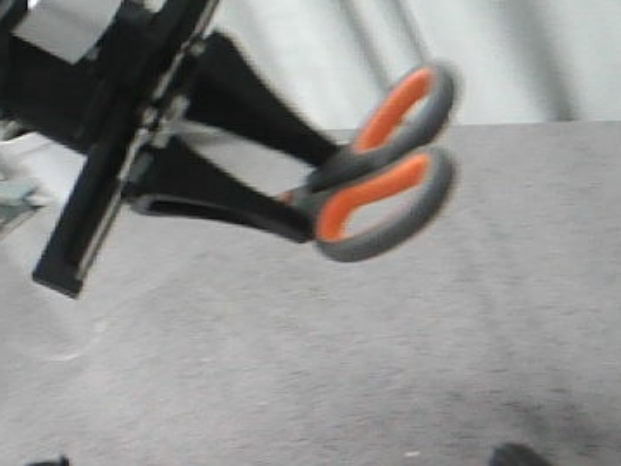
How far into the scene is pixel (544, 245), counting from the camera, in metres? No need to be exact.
approximately 0.60 m
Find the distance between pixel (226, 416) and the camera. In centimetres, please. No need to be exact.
approximately 59 cm
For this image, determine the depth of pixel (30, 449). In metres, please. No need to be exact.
approximately 0.68 m
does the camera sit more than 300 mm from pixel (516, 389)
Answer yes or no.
yes
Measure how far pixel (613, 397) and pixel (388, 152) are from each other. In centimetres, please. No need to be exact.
approximately 22 cm
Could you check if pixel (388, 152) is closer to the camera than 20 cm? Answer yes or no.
no
